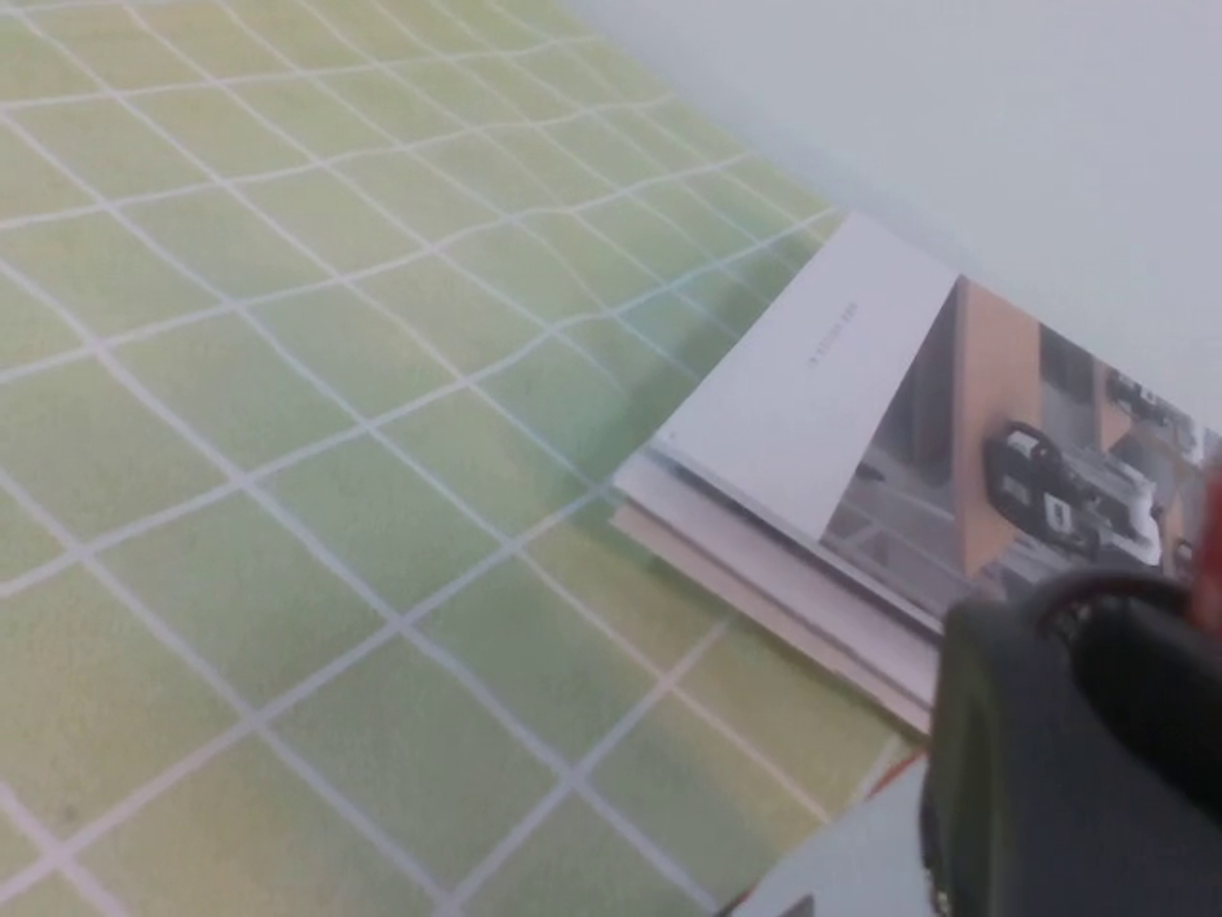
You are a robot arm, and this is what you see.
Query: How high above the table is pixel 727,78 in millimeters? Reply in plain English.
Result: Its height is 16 millimeters.
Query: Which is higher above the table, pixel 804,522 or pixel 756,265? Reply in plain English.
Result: Pixel 804,522 is higher.
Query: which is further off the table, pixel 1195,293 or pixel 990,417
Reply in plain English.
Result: It's pixel 1195,293.
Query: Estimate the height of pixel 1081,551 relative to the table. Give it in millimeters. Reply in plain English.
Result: It's 29 millimeters up.
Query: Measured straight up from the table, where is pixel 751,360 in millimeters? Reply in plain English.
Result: It's 28 millimeters up.
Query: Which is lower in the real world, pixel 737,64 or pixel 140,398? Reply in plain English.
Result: It's pixel 140,398.
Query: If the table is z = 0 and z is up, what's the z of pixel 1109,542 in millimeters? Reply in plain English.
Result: It's 28 millimeters up.
